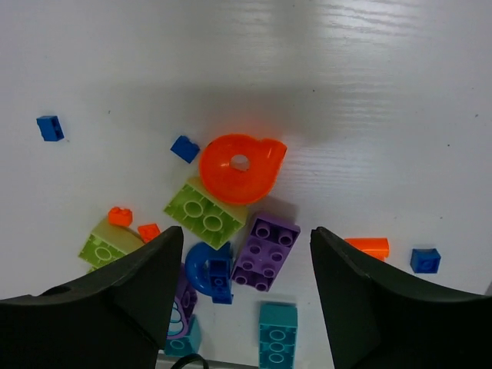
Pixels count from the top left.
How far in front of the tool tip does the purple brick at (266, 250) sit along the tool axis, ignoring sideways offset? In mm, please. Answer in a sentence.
Along the gripper's pointing direction, the purple brick at (266, 250) lies ahead of the fingertips by 23 mm.
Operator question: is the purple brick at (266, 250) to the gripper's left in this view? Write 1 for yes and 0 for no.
0
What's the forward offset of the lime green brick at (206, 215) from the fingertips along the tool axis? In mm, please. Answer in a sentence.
In the pointing direction, the distance still to close between the jaws and the lime green brick at (206, 215) is 35 mm.
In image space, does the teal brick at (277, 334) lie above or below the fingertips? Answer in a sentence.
In the image, the teal brick at (277, 334) is below the fingertips.
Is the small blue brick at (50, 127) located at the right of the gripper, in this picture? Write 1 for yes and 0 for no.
0
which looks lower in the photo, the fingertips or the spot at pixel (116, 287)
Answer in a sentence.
The spot at pixel (116, 287) is lower in the photo.
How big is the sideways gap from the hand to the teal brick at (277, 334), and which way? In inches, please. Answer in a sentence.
The horizontal offset in the image from the tool tip to the teal brick at (277, 334) is 1.0 in to the right.
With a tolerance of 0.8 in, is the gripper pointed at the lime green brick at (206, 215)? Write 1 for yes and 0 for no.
0
